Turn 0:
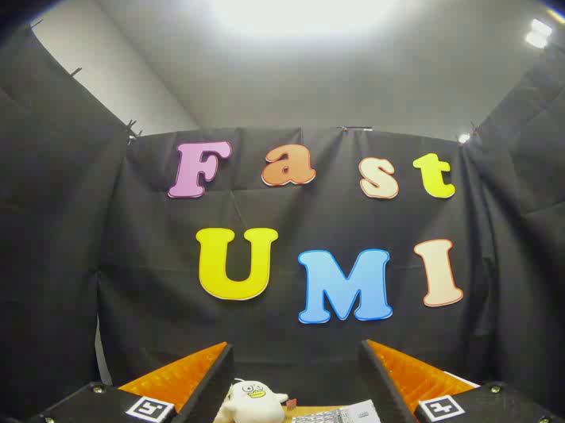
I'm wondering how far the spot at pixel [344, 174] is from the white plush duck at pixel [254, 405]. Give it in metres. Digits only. 1.02
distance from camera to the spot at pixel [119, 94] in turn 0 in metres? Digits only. 1.49
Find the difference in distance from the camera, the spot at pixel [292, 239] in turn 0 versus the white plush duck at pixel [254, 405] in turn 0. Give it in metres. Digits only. 0.52
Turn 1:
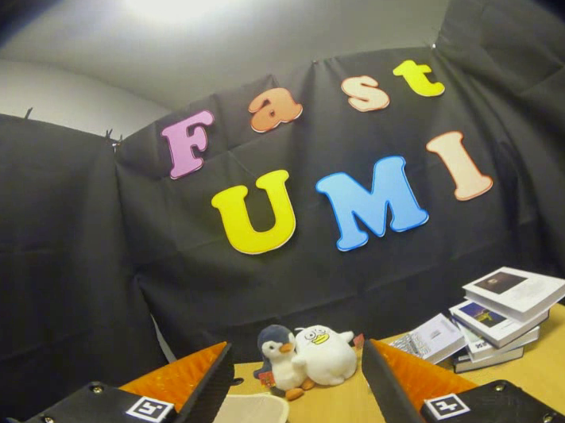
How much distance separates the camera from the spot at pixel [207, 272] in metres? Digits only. 0.99
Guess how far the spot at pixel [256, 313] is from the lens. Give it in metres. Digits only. 0.93
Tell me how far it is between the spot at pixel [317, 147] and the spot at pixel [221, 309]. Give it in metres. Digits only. 0.82
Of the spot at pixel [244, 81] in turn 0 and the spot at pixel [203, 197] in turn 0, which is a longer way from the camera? spot at pixel [244, 81] in turn 0
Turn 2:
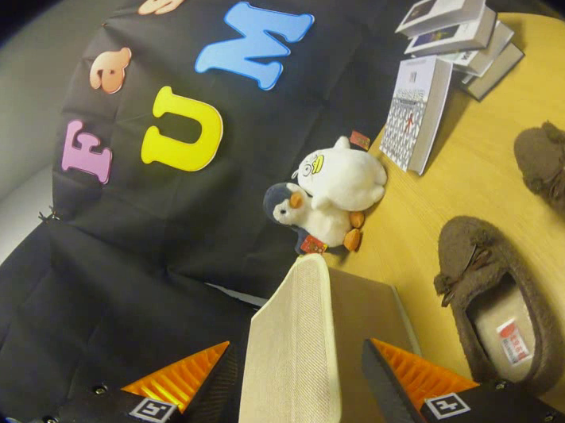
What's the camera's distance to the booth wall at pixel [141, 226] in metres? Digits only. 1.02
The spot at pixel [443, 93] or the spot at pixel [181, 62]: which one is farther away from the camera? spot at pixel [181, 62]
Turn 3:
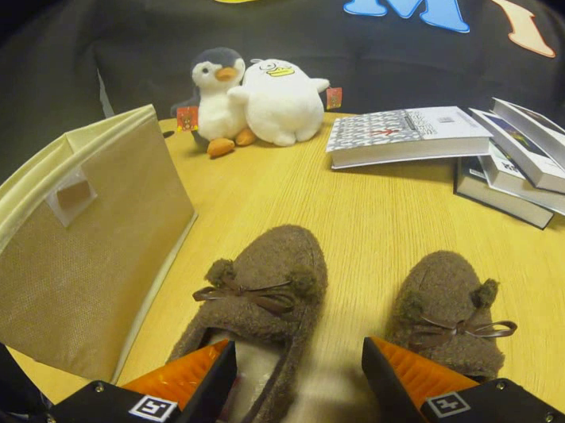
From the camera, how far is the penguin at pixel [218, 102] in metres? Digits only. 0.42
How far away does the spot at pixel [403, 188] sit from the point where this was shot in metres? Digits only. 0.34
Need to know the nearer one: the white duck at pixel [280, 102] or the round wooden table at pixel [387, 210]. round wooden table
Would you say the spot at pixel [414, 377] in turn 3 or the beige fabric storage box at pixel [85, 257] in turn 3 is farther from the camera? beige fabric storage box at pixel [85, 257] in turn 3
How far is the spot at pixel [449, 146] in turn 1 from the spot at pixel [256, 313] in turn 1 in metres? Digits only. 1.06
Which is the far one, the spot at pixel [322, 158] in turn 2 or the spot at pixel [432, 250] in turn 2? spot at pixel [322, 158] in turn 2
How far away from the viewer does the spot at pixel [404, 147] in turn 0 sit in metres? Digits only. 1.12
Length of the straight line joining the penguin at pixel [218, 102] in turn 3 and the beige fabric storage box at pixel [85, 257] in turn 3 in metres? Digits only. 0.36
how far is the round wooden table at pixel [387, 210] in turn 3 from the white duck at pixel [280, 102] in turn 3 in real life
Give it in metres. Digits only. 0.27
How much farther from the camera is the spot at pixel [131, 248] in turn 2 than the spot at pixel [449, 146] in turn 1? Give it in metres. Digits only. 0.23
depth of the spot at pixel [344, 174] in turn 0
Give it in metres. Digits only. 1.09
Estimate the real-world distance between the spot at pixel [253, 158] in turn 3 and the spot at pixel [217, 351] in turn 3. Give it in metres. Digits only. 0.38
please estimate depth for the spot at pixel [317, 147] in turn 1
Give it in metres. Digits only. 0.97
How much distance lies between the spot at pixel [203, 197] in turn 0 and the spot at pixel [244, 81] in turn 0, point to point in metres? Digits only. 1.68
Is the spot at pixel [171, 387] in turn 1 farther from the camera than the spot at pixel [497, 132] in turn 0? no
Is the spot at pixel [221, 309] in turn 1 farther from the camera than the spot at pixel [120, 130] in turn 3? yes
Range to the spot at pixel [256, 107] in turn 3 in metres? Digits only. 0.42
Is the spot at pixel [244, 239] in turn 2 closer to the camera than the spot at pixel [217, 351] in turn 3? no
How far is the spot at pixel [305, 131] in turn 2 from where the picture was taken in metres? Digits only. 0.81
